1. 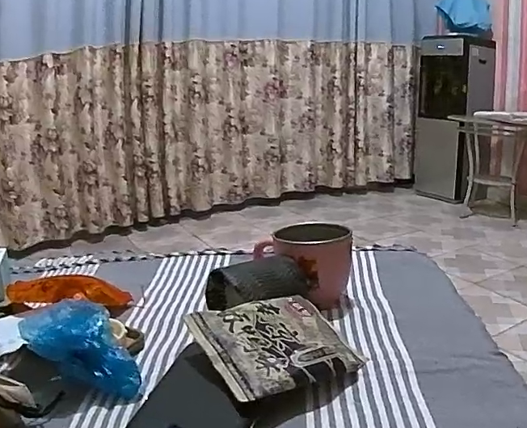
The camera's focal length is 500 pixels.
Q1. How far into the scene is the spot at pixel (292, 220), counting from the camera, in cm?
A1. 263

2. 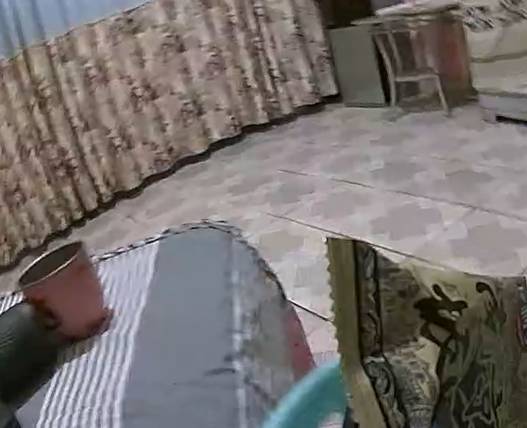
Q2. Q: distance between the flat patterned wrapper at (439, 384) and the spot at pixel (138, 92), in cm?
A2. 271

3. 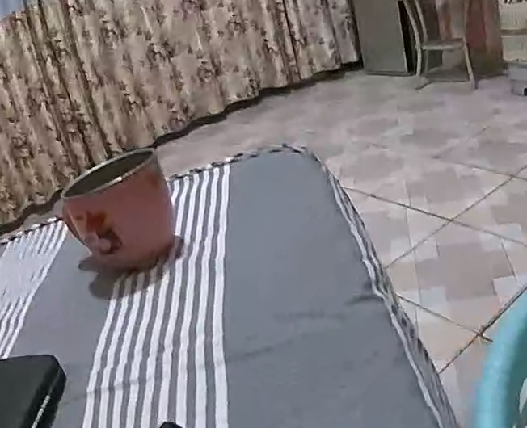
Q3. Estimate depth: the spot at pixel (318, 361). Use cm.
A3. 22

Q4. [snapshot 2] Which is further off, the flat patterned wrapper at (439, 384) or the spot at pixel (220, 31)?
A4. spot at pixel (220, 31)

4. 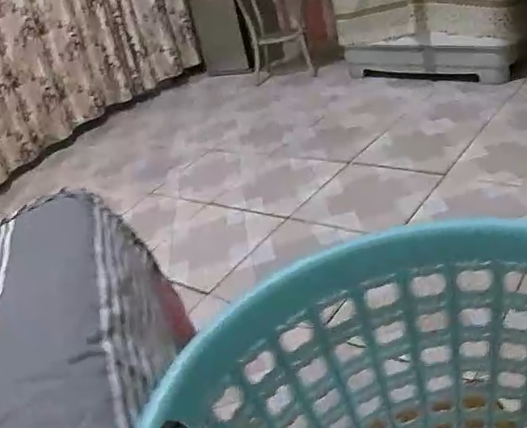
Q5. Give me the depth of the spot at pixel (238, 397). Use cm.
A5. 21

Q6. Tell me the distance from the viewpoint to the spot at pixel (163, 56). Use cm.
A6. 289

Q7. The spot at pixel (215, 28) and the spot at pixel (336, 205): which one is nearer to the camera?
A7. spot at pixel (336, 205)

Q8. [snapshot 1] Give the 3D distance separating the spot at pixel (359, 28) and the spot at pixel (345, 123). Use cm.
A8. 61

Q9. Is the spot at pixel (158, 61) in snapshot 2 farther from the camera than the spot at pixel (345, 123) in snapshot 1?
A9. nope

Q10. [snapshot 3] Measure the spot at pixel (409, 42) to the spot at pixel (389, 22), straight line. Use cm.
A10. 16

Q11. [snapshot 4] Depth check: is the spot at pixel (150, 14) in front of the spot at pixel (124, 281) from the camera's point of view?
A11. nope

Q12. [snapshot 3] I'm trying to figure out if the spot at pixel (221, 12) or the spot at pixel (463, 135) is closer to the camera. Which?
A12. spot at pixel (463, 135)

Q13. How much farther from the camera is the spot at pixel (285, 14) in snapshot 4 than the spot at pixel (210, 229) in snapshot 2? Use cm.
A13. 199

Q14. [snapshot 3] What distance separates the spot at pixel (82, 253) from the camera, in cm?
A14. 42

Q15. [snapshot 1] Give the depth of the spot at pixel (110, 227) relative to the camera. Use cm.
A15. 265

